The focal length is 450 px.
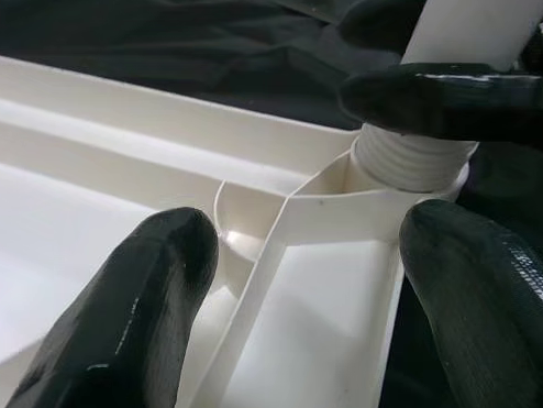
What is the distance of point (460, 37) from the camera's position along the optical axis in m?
0.138

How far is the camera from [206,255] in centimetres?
9.7

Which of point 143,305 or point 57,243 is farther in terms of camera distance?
point 57,243

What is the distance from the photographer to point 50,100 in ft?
0.837

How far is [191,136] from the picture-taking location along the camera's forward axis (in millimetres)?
243

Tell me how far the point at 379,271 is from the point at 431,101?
0.085 meters

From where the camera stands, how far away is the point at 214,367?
0.515 feet

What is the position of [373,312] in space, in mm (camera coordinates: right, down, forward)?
(41, 45, 183)

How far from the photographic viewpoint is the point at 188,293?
0.279 feet

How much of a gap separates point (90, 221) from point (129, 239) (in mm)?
167

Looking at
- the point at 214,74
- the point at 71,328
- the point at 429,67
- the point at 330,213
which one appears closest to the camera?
the point at 71,328

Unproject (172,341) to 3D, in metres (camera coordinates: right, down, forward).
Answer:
(-0.016, 0.022, 0.072)

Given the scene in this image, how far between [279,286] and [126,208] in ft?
0.335

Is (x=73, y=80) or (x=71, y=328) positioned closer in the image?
(x=71, y=328)

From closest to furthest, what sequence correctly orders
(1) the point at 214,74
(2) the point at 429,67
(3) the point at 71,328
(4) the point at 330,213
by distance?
(3) the point at 71,328 < (2) the point at 429,67 < (4) the point at 330,213 < (1) the point at 214,74

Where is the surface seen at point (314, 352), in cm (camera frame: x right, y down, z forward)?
(1.7, 5.7, 17.1)

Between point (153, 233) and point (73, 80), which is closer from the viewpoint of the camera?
point (153, 233)

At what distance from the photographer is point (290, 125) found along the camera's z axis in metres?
0.223

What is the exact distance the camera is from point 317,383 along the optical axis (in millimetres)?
163

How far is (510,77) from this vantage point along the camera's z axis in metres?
0.135

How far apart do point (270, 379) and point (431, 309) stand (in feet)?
0.307

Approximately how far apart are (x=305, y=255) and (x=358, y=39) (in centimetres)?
10.8

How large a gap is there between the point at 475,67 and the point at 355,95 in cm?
3.8
